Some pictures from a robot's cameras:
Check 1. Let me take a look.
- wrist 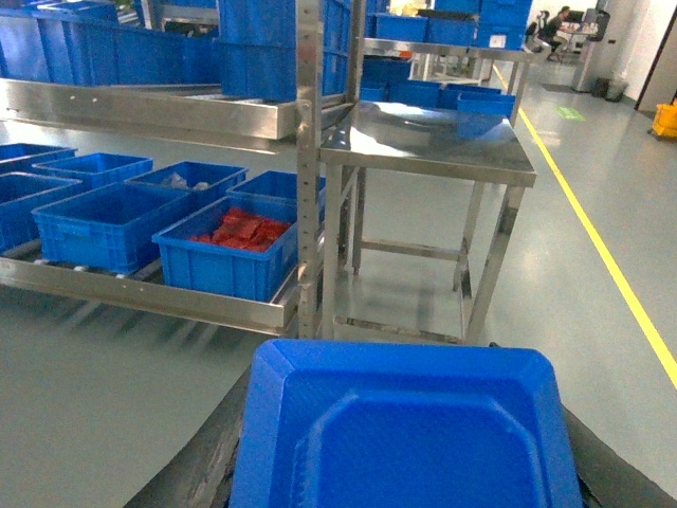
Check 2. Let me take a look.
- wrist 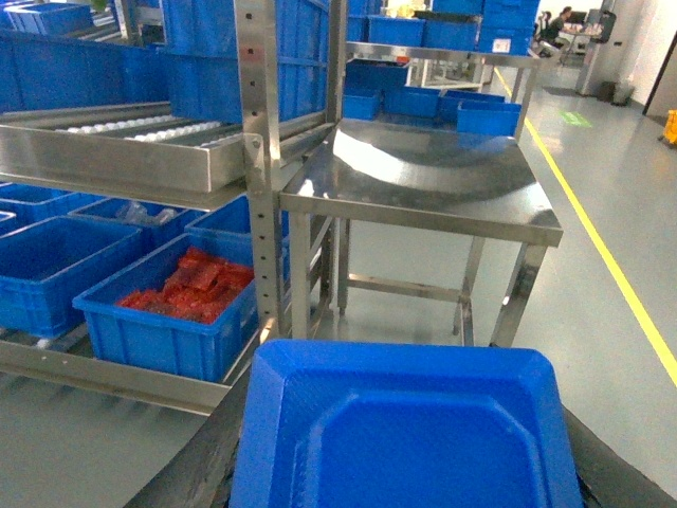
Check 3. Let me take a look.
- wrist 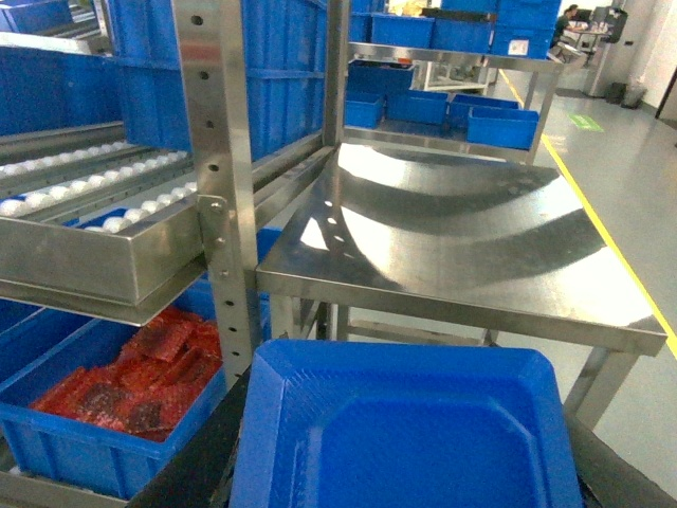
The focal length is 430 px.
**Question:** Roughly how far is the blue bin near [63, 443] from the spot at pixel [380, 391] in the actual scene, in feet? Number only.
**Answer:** 2.7

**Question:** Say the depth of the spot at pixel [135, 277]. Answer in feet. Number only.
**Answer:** 1.4

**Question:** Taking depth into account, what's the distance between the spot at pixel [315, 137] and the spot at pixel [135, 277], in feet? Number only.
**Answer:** 2.4

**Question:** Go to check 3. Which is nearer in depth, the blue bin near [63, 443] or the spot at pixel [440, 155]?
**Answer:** blue bin near [63, 443]

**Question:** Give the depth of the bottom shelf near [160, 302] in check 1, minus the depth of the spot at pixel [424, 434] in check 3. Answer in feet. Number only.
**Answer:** 4.0

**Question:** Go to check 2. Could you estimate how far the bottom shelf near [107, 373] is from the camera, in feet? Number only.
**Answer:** 3.3

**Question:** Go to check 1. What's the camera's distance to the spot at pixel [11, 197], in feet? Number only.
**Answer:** 5.6

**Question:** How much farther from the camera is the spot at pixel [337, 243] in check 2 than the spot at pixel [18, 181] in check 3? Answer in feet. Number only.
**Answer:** 3.0

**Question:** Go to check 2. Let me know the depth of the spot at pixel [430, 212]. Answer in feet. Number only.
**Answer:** 2.7

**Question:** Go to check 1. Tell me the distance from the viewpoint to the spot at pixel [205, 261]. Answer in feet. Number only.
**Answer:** 4.0

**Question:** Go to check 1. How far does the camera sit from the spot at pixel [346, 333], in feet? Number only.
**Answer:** 5.4

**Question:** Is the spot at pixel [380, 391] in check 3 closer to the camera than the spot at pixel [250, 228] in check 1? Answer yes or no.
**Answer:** yes

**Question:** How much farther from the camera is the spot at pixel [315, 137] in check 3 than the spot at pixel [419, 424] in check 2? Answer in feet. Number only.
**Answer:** 3.3

